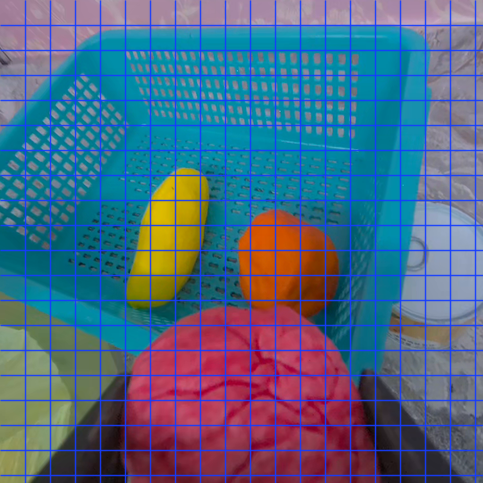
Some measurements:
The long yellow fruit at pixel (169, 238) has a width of 2.1 in.
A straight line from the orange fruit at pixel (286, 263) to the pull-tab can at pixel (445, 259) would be 3.7 in long.
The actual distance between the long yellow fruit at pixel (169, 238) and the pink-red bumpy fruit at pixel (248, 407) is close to 8.7 in.
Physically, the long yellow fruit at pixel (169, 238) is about 4.5 in in length.
